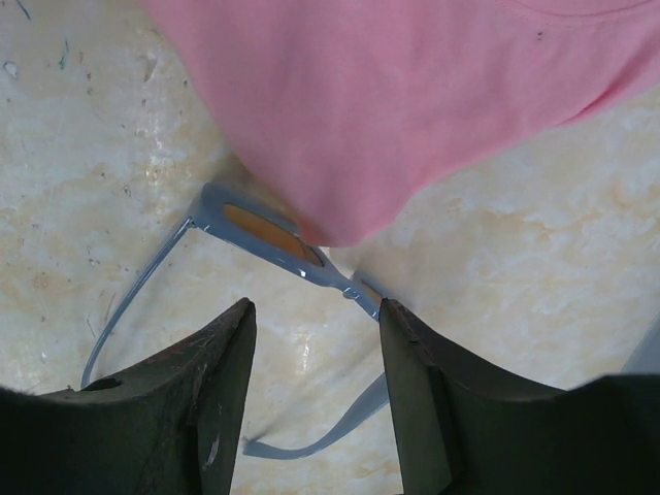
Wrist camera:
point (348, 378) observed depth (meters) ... 0.26
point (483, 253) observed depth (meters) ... 0.23
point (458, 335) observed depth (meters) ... 0.26
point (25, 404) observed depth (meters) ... 0.04
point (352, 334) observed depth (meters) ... 0.24
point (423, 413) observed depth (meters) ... 0.09
